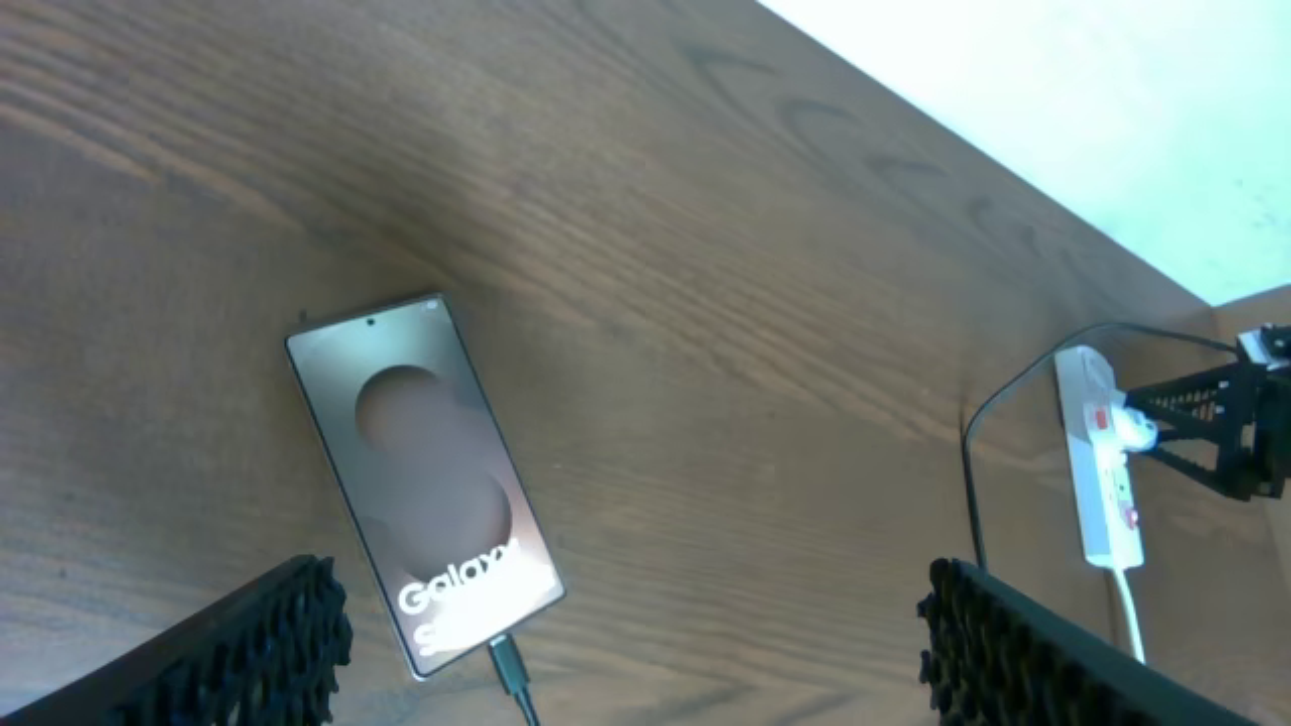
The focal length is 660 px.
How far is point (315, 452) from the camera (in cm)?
28.6
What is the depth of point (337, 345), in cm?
29.4
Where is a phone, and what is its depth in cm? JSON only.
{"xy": [464, 567], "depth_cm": 30.1}
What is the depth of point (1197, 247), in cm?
83.6
